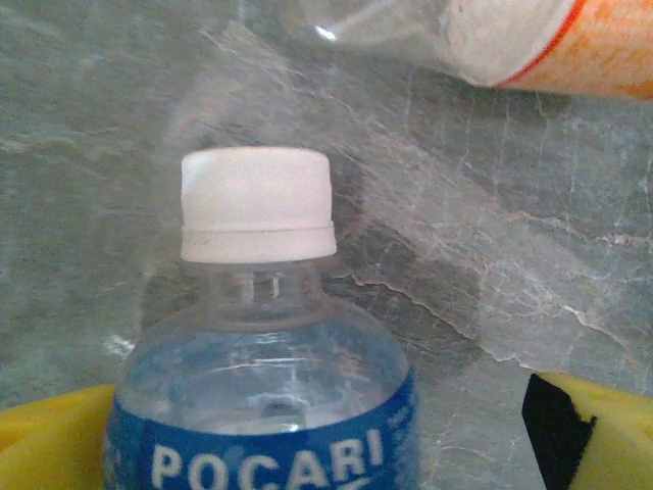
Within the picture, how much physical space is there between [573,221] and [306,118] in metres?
0.08

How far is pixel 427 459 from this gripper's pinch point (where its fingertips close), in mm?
55

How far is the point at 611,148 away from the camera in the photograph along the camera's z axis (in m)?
0.11

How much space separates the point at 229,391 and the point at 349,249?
0.188 feet

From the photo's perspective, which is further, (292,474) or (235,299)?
(235,299)

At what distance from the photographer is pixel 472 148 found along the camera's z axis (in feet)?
0.37

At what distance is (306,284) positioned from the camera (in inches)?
3.75

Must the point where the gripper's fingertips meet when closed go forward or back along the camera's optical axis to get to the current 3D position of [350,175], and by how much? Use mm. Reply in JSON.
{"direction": "forward", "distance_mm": 20}

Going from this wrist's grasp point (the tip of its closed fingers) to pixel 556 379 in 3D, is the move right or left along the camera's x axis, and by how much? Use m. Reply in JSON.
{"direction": "right", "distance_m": 0.049}

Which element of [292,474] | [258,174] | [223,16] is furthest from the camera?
[223,16]

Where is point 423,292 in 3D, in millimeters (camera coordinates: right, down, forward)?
(30, 14, 118)

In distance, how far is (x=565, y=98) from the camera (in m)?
0.11

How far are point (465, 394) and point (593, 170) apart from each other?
0.249ft

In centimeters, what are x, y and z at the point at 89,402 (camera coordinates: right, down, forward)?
(-4.7, 3.2, 8.1)

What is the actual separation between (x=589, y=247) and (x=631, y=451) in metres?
0.07

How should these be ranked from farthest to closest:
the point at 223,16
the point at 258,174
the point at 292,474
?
the point at 223,16 → the point at 258,174 → the point at 292,474

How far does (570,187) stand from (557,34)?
0.06 m

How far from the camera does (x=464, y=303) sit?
119 millimetres

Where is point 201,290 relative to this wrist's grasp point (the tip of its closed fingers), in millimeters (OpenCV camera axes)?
(-35, -22, 21)

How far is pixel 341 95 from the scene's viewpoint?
0.11 m

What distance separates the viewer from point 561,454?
7.9cm

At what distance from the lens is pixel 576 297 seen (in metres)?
0.12

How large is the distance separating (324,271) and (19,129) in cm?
9.3

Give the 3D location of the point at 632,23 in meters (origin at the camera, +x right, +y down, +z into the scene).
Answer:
(0.052, -0.037, 0.067)

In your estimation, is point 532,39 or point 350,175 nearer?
point 532,39

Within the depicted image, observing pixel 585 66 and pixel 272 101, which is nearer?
pixel 585 66

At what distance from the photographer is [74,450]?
0.247 ft
